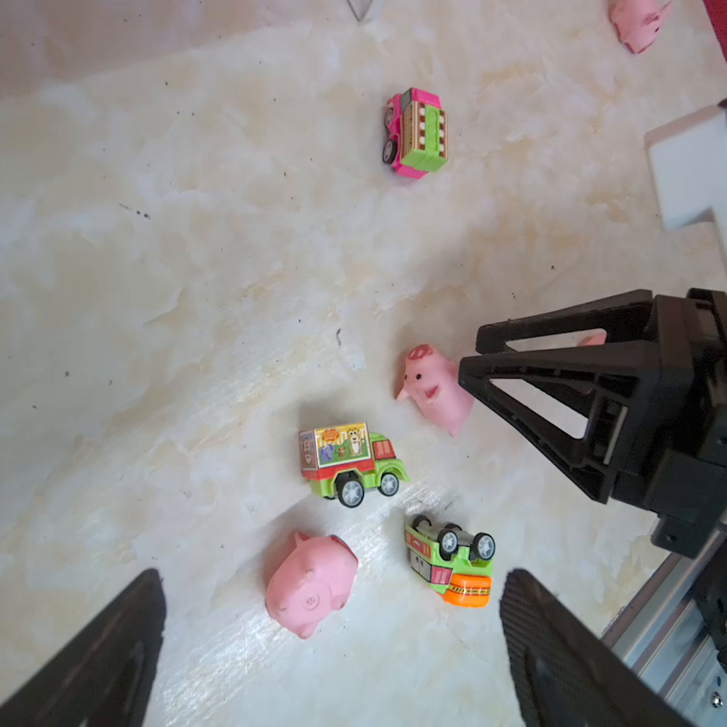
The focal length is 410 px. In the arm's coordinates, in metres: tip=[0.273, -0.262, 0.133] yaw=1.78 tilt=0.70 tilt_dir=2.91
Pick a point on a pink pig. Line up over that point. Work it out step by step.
Pink pig: at (310, 584)
Where the gripper would land: (252, 499)
Gap right in the image ≈ 0.023 m
Gap up in the image ≈ -0.032 m
Image right, in the arm's axes = (cos(yaw), sin(yaw)) = (cos(1.78), sin(1.78)) = (-0.208, 0.978)
Image up, in the arm's axes = (-sin(yaw), cos(yaw)) = (-0.978, -0.208)
Move = gap right × image right + gap up × image up = 0.023 × (-0.208, 0.978) + (-0.032) × (-0.978, -0.208) = (0.027, 0.029) m
New position = tip + move = (0.273, -0.262) + (0.027, 0.029) = (0.300, -0.233) m
Distance to move = √(0.027² + 0.029²) = 0.040 m
Lined up before the move (within 0.02 m)? 0.040 ≥ 0.02, so no
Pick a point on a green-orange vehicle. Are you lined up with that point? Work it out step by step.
Green-orange vehicle: at (351, 463)
Where the gripper would land: (252, 499)
Gap right in the image ≈ 0.044 m
Gap up in the image ≈ 0.017 m
Image right, in the arm's axes = (cos(yaw), sin(yaw)) = (cos(1.78), sin(1.78)) = (-0.208, 0.978)
Image up, in the arm's axes = (-sin(yaw), cos(yaw)) = (-0.978, -0.208)
Move = gap right × image right + gap up × image up = 0.044 × (-0.208, 0.978) + 0.017 × (-0.978, -0.208) = (-0.026, 0.039) m
New position = tip + move = (0.273, -0.262) + (-0.026, 0.039) = (0.247, -0.223) m
Distance to move = √((-0.026)² + 0.039²) = 0.047 m
Lined up (within 0.02 m)? 0.047 ≥ 0.02, so no
